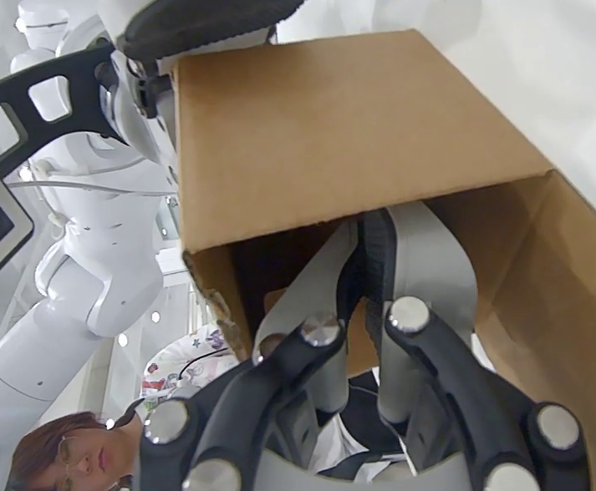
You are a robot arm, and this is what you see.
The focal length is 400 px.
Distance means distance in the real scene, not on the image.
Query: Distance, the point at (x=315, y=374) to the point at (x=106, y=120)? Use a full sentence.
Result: The point at (x=315, y=374) and the point at (x=106, y=120) are 18.8 centimeters apart.
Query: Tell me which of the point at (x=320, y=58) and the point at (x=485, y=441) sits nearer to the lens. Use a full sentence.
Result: Between the point at (x=485, y=441) and the point at (x=320, y=58), the nearer to the camera turns out to be the point at (x=485, y=441).
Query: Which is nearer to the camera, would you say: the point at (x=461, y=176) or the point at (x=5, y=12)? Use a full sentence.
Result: Of the point at (x=461, y=176) and the point at (x=5, y=12), the camera is closer to the point at (x=461, y=176).
